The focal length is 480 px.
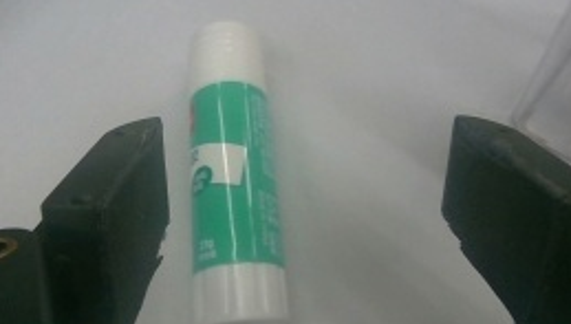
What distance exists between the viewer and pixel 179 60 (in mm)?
184

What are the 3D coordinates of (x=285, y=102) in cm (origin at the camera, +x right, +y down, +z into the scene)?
(0.0, -2.1, 16.9)

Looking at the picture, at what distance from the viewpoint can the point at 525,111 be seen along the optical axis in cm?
15.7

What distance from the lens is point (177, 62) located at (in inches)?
7.24

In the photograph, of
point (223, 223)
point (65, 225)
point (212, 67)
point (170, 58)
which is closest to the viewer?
point (65, 225)

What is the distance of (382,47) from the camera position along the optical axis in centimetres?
17.6

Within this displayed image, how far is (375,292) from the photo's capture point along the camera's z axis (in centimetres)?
13.6

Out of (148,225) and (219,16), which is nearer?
(148,225)

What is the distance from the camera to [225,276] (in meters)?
0.119

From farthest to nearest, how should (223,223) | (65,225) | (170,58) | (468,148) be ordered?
(170,58) > (223,223) > (468,148) > (65,225)

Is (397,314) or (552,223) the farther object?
(397,314)

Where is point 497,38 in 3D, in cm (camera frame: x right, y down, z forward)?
(7.6, -4.4, 17.2)

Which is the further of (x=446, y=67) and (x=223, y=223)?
(x=446, y=67)

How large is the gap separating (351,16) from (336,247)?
0.092 meters

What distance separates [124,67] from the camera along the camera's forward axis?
0.186 m

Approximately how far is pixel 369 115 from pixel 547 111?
2.22 inches

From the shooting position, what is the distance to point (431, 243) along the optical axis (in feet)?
0.462

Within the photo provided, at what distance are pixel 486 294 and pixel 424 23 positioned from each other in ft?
0.326

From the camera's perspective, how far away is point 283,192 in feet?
0.503

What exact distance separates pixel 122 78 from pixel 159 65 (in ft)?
0.050

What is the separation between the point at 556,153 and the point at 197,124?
4.31 inches

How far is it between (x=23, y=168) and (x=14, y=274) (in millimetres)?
124

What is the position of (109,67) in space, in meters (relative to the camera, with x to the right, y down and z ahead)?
(-0.070, -0.038, 0.187)
